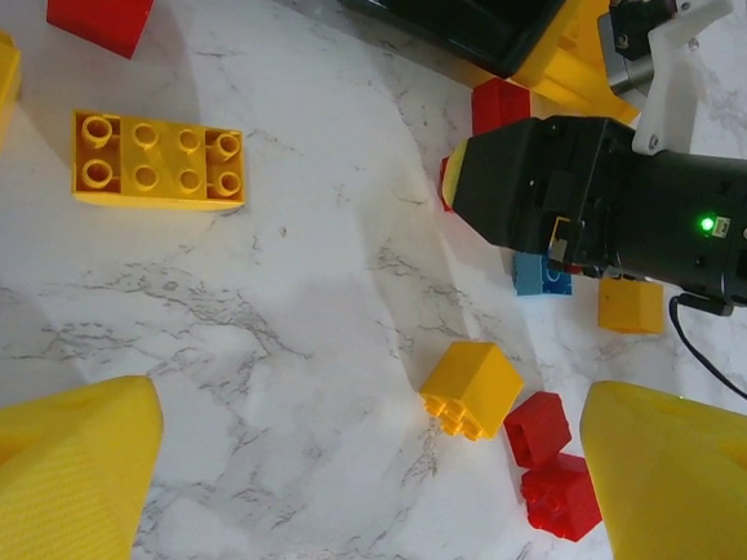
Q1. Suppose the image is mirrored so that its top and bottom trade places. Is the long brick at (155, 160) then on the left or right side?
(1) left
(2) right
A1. (1)

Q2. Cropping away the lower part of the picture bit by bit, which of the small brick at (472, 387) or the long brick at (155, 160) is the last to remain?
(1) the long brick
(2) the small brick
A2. (1)

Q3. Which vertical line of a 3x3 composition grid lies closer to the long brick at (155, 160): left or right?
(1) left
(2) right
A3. (1)

